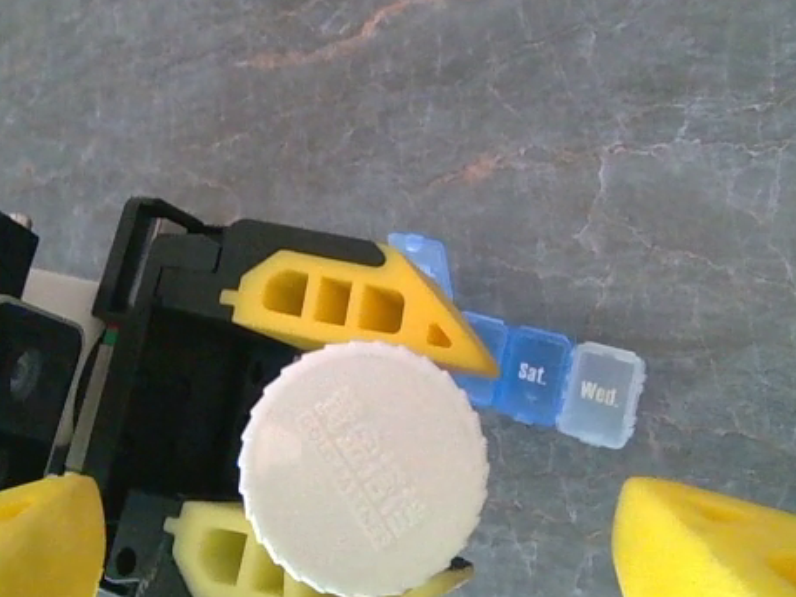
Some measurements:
The estimated depth of the white ribbed cap from the camera is 0.11 metres.
